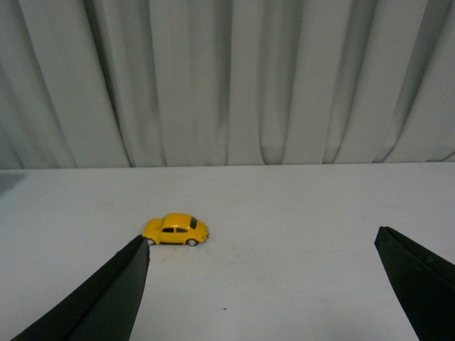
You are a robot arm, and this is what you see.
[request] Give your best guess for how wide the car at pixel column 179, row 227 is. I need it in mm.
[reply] about 46 millimetres
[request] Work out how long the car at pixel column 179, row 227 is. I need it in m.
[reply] about 0.096 metres
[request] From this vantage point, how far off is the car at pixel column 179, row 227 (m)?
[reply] about 0.412 metres
